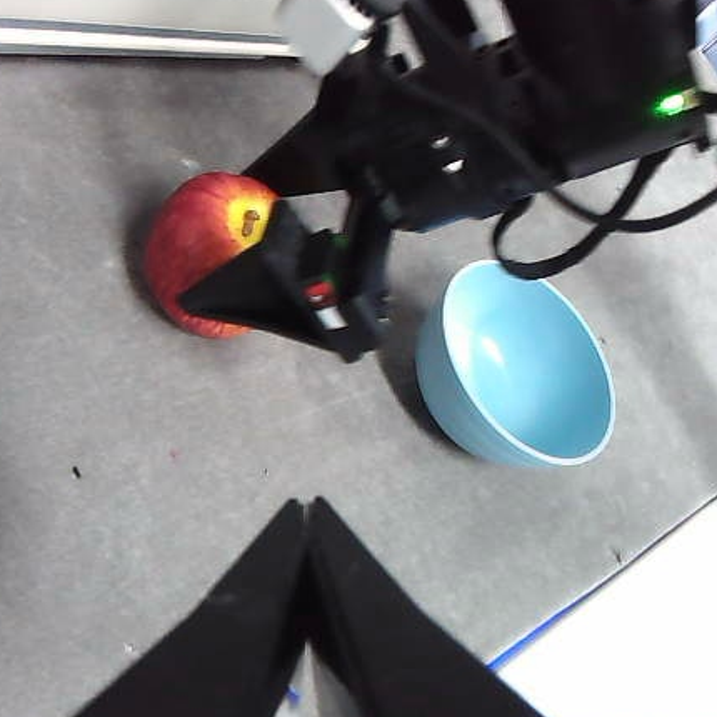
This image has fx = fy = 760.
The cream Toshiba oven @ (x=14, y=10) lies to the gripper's left.
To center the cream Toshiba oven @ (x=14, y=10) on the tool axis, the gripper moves 13.8 cm left and 8.9 cm up.
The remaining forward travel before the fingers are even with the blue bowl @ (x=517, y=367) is 32.7 cm.
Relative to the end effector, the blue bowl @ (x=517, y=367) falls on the right.
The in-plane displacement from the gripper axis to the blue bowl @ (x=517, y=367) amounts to 12.9 cm right and 11.1 cm down.
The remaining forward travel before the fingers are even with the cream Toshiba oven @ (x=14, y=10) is 28.0 cm.
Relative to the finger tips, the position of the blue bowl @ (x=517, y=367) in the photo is higher.
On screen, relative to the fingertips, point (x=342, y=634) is lower.
